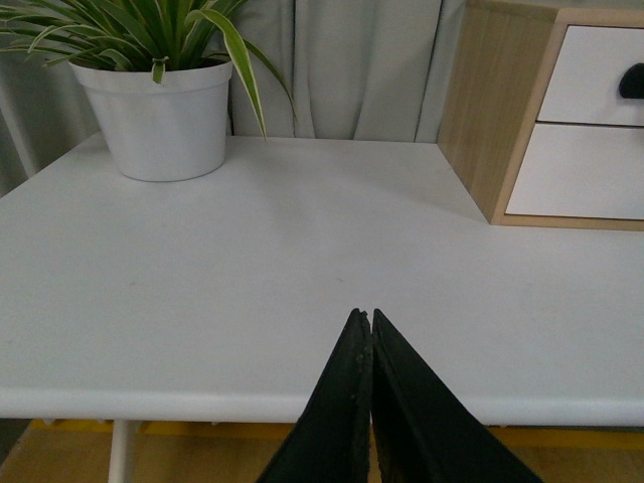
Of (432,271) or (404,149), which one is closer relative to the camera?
(432,271)

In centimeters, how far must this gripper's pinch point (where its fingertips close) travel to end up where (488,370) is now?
21.5

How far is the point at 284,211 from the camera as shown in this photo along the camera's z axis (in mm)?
459

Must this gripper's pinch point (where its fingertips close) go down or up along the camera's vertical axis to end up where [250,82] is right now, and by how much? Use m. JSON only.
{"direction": "up", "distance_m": 0.166}

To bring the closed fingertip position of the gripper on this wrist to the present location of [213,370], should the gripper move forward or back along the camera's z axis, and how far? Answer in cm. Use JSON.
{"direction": "forward", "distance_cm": 16.7}

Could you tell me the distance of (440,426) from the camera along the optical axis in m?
0.063

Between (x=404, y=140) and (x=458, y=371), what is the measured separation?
0.474m

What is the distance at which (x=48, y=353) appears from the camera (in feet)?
0.906

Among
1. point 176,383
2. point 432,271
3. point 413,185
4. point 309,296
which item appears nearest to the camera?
point 176,383

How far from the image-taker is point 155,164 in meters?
0.492

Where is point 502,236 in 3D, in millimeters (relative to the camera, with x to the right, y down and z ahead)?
(193, -11, 428)

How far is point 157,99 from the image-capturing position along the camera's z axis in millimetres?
440

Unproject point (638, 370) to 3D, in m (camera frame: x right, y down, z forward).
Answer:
(0.223, 0.087, 0.281)

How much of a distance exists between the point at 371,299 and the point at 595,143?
0.884 feet

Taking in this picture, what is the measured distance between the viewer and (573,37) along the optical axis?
0.333m

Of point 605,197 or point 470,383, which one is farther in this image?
point 605,197

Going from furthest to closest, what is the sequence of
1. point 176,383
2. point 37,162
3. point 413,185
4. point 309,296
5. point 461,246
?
point 37,162
point 413,185
point 461,246
point 309,296
point 176,383

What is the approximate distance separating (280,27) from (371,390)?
0.590 metres

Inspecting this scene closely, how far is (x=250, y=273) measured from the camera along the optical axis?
36.0 cm

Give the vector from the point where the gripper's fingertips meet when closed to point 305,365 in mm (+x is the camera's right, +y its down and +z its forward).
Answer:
(-21, 63, 173)

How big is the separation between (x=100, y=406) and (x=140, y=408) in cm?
2.5

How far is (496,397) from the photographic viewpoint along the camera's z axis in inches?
10.15

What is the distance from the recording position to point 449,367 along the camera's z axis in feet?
0.909

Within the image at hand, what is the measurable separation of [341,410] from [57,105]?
2.382ft

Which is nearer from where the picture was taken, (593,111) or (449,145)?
(593,111)

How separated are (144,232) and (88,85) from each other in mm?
180

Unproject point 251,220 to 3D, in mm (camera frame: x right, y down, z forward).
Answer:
(-77, -29, 438)
